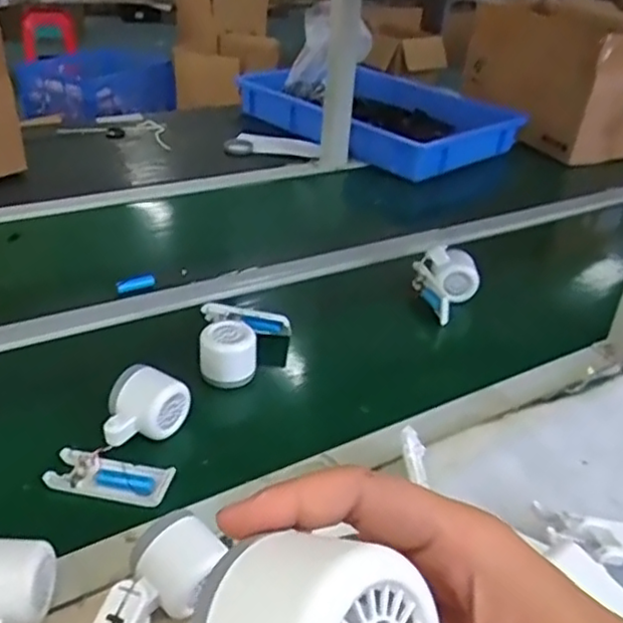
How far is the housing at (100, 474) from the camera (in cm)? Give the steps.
Opposite edges: (46, 471), (165, 495)
True span ≈ 10.6 cm
Span in the image = √((165 − 46)² + (495 − 471)²) = 121 px
Focal length ≈ 670 px
Distance = focal length × true span ÷ span in the image = 670 × 10.6 ÷ 121 = 58.7 cm
